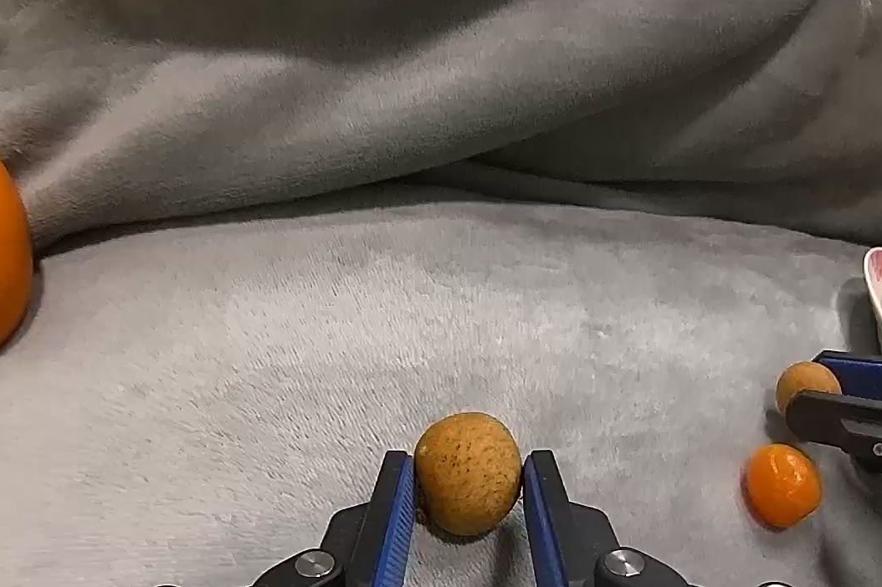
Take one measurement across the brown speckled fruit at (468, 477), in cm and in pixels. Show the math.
Real size ≈ 3.2 cm
Opposite edges: (468, 412), (468, 541)
Size in pixels = 541 - 412 = 129 px
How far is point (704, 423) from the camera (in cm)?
16.4
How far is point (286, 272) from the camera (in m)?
0.17
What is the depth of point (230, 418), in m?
0.13
